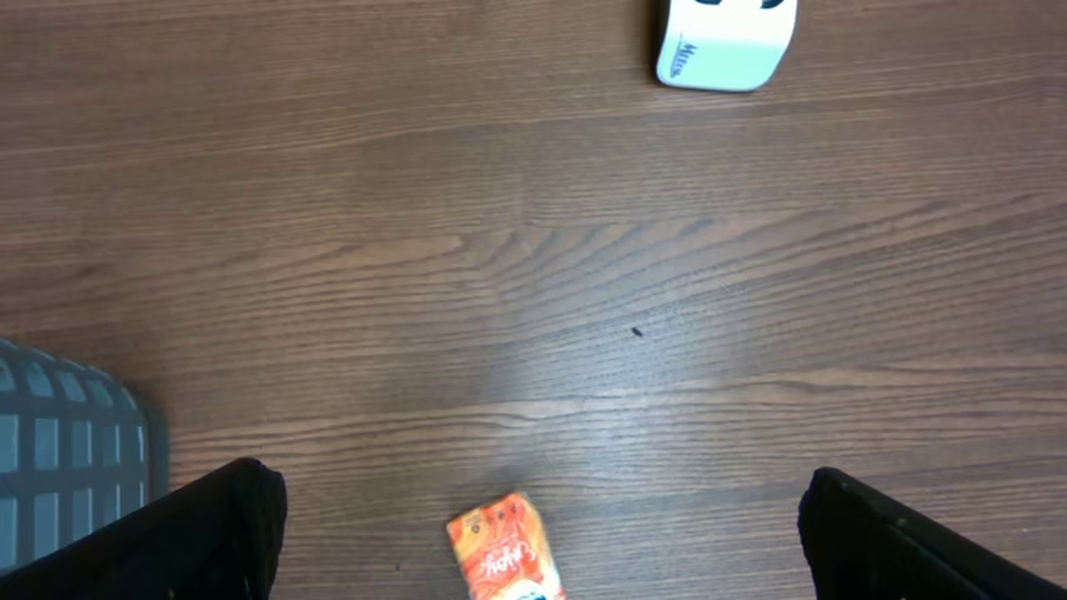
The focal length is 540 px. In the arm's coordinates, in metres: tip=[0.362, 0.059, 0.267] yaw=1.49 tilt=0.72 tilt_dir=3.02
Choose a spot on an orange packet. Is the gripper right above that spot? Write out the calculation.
Orange packet: pixel (497, 535)
Spot straight below the gripper: (521, 459)
Error right in the image ≈ -0.015 m
Error up in the image ≈ -0.043 m
Image right, in the arm's axes = (cos(yaw), sin(yaw)) = (cos(1.49), sin(1.49)) = (0.081, 0.997)
Image up, in the arm's axes = (-sin(yaw), cos(yaw)) = (-0.997, 0.081)
Move = error right * image right + error up * image up = -0.015 * (0.081, 0.997) + (-0.043) * (-0.997, 0.081) = (0.042, -0.018) m
New position = tip + move = (0.362, 0.059) + (0.042, -0.018) = (0.404, 0.041) m
Distance to move = sqrt(0.042^2 + (-0.018)^2) = 0.046 m
Lined up (within 0.02 m)? 0.046 >= 0.02, so no
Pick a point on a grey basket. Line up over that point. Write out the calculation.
Grey basket: pixel (84, 439)
Spot straight below the gripper: (521, 459)
Error right in the image ≈ -0.213 m
Error up in the image ≈ 0.010 m
Image right, in the arm's axes = (cos(yaw), sin(yaw)) = (cos(1.49), sin(1.49)) = (0.081, 0.997)
Image up, in the arm's axes = (-sin(yaw), cos(yaw)) = (-0.997, 0.081)
Move = error right * image right + error up * image up = -0.213 * (0.081, 0.997) + 0.010 * (-0.997, 0.081) = (-0.027, -0.212) m
New position = tip + move = (0.362, 0.059) + (-0.027, -0.212) = (0.335, -0.153) m
Distance to move = sqrt((-0.027)^2 + (-0.212)^2) = 0.214 m
Lined up already (within 0.02 m)? 0.214 >= 0.02, so no
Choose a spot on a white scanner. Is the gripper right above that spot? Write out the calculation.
White scanner: pixel (727, 35)
Spot straight below the gripper: (521, 459)
Error right in the image ≈ 0.141 m
Error up in the image ≈ 0.289 m
Image right, in the arm's axes = (cos(yaw), sin(yaw)) = (cos(1.49), sin(1.49)) = (0.081, 0.997)
Image up, in the arm's axes = (-sin(yaw), cos(yaw)) = (-0.997, 0.081)
Move = error right * image right + error up * image up = 0.141 * (0.081, 0.997) + 0.289 * (-0.997, 0.081) = (-0.277, 0.164) m
New position = tip + move = (0.362, 0.059) + (-0.277, 0.164) = (0.085, 0.223) m
Distance to move = sqrt((-0.277)^2 + 0.164^2) = 0.322 m
Lined up (within 0.02 m)? 0.322 >= 0.02, so no
